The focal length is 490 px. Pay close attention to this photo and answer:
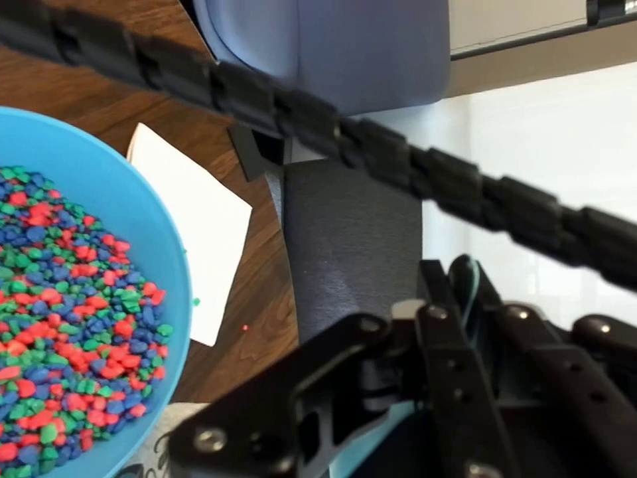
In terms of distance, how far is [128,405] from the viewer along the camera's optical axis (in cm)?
25.6

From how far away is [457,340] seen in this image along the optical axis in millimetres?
107

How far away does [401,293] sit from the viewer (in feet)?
4.71

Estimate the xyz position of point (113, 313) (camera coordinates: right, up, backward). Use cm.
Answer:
(-11.0, -4.0, -27.2)

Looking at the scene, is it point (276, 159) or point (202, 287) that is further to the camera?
point (276, 159)

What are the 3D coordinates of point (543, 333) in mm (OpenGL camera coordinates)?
(54, -23, -113)

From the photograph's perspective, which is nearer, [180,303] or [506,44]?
[180,303]

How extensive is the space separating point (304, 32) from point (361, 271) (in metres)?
0.82

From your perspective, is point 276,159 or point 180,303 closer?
point 180,303

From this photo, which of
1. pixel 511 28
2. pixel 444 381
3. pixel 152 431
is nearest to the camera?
pixel 444 381

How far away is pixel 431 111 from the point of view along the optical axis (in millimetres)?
1737

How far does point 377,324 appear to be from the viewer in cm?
11.9

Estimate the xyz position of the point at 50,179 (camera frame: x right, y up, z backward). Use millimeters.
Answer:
(-134, 30, -258)

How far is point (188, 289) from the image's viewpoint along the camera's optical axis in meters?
0.29

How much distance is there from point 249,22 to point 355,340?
142.1cm

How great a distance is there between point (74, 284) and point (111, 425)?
77 millimetres

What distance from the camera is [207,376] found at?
0.38m

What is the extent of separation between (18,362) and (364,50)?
1.51 meters

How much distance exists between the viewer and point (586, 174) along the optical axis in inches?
57.03

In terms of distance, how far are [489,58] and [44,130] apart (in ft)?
5.70

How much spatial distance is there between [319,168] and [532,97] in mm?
747

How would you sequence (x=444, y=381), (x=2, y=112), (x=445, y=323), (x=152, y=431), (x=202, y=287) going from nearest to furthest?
(x=444, y=381) → (x=445, y=323) → (x=2, y=112) → (x=152, y=431) → (x=202, y=287)

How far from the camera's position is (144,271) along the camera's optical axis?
0.29 meters
